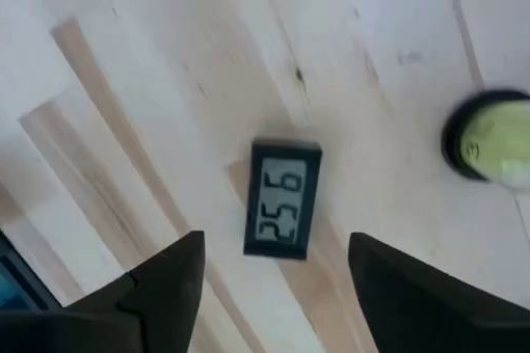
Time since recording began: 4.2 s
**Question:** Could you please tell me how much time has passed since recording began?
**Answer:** 4.2 s

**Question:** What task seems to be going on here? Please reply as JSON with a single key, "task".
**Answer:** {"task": "positioning the gripper to pick up the small black digital display"}

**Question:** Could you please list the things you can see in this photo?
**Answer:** Small black digital display, round green-and-black object, wooden surface, dark gripper fingers

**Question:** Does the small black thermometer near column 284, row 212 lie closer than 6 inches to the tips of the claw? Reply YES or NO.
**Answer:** YES

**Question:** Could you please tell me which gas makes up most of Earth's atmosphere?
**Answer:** Nitrogen

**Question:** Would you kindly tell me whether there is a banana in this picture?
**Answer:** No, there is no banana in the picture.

